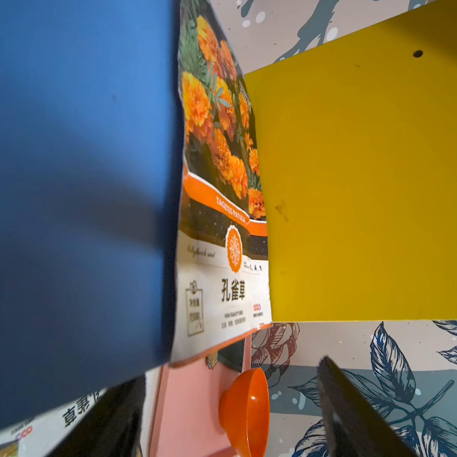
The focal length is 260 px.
<question>Compute the left/right, up/down and forward/back components of the move to the orange bowl @ (x=245, y=400), in the hand frame.
A: 0.019m to the right, then 0.276m up, then 0.150m forward
B: 0.019m to the right, then 0.276m down, then 0.150m forward</question>
<answer>B</answer>
